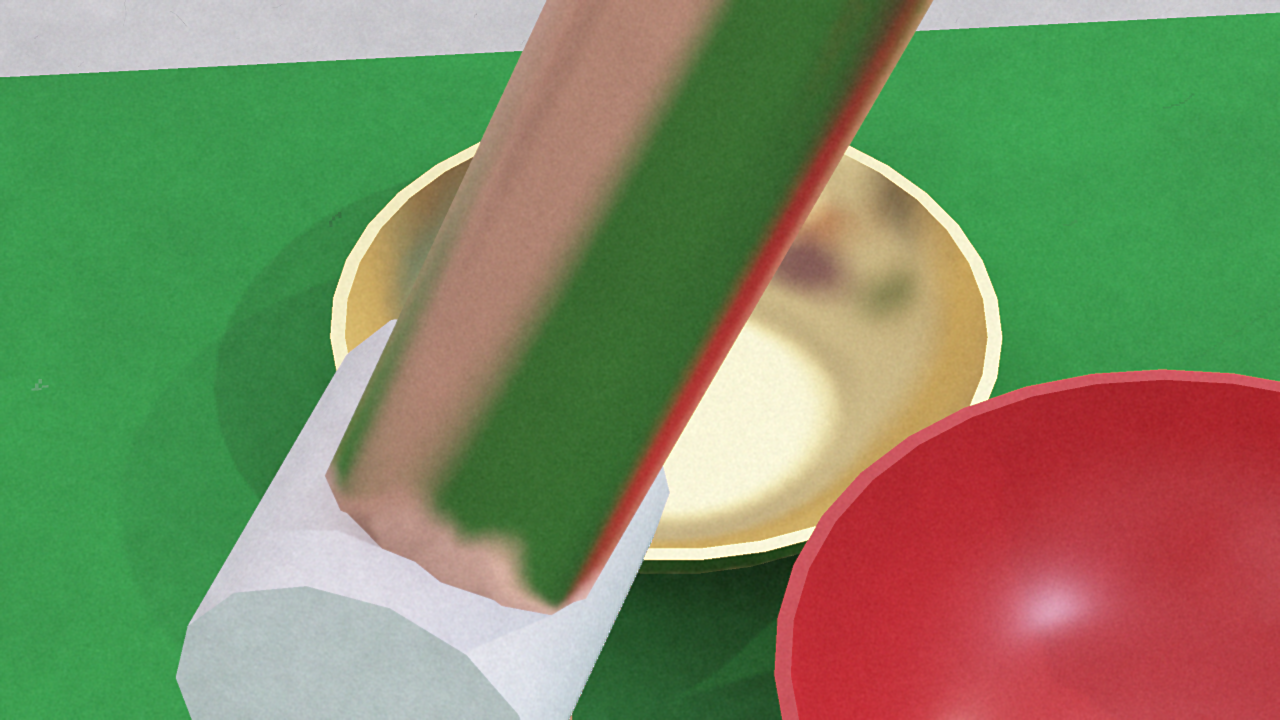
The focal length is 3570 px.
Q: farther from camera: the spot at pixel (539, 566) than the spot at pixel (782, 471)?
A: no
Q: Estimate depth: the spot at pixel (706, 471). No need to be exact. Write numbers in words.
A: seventy-six centimetres
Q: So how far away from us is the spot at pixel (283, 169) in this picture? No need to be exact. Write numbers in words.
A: eighty-four centimetres
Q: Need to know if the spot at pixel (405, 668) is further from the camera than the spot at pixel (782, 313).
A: no
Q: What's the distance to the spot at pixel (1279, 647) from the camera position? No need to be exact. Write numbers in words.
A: seventy-two centimetres
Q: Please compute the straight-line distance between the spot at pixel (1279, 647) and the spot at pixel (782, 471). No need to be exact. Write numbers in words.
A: eleven centimetres
